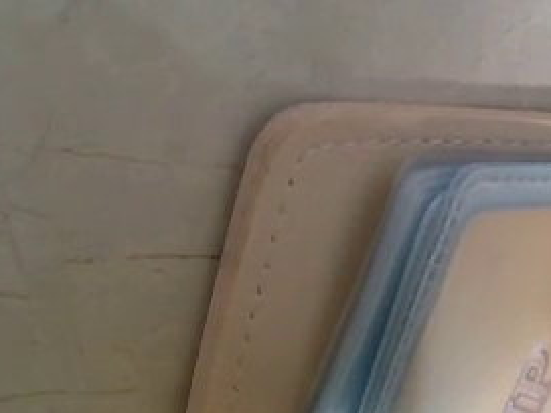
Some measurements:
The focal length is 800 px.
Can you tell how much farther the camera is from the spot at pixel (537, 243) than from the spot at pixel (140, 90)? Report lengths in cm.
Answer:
about 2.6 centimeters
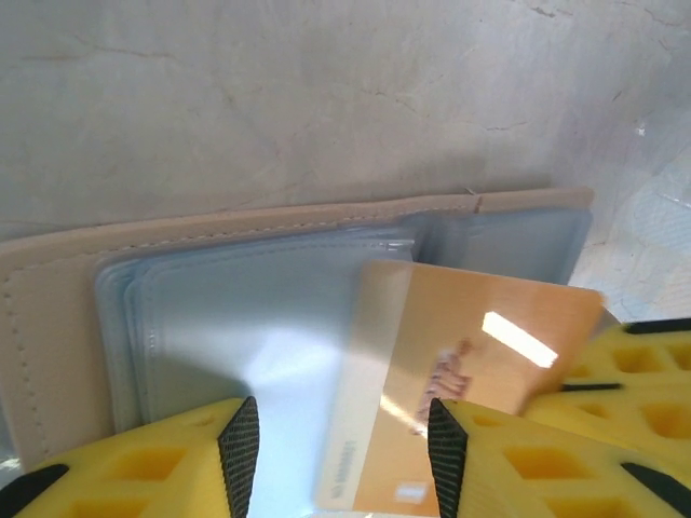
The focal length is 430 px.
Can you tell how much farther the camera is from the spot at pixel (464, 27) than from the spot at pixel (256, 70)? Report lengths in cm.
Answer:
about 2.0 centimeters
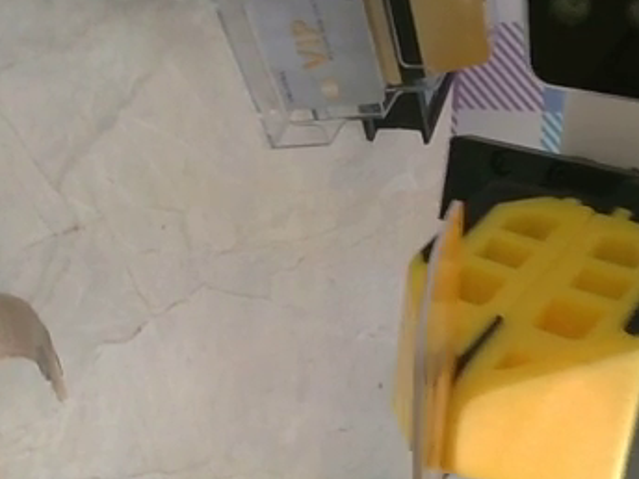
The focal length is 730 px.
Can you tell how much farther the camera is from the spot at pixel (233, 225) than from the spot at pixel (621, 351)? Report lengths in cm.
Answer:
about 24.1 centimeters
